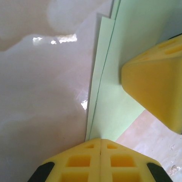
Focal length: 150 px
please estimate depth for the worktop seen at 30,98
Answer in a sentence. By my estimate, the worktop seen at 30,98 is 0.065 m from the camera.
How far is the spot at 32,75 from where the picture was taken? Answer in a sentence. From the lens, the spot at 32,75 is about 0.062 m away.
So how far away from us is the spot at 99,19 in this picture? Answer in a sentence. Relative to the camera, the spot at 99,19 sits at a depth of 0.070 m.
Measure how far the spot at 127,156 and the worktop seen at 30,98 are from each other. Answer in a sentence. A string stretched from the spot at 127,156 to the worktop seen at 30,98 would measure 0.052 m.
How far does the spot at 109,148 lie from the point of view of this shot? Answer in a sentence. In this image, the depth of the spot at 109,148 is roughly 0.078 m.
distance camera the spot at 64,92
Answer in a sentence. Seen from the camera, the spot at 64,92 lies at a depth of 0.071 m.
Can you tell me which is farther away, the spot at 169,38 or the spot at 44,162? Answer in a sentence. Between the spot at 169,38 and the spot at 44,162, the more distant from the lens is the spot at 169,38.
